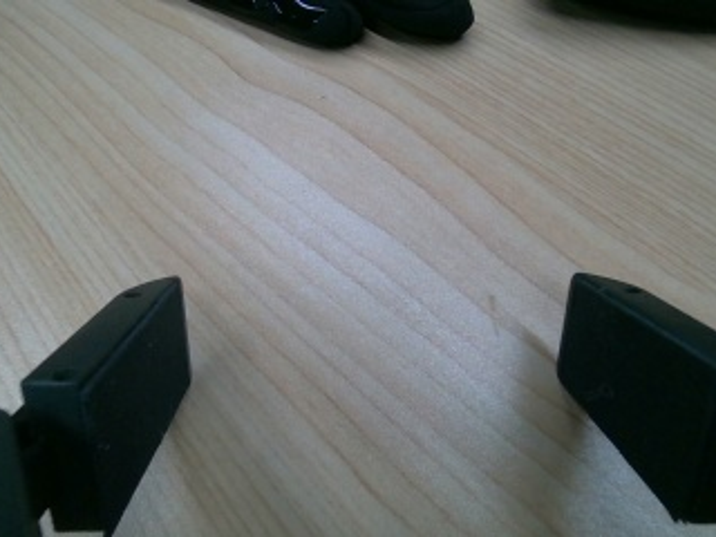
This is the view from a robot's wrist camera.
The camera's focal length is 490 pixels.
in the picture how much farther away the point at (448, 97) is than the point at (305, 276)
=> about 3.1 centimetres
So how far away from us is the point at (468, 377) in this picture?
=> about 10.4 centimetres
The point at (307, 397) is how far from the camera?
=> about 10.0 centimetres
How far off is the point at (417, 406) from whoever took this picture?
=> about 10.0 centimetres
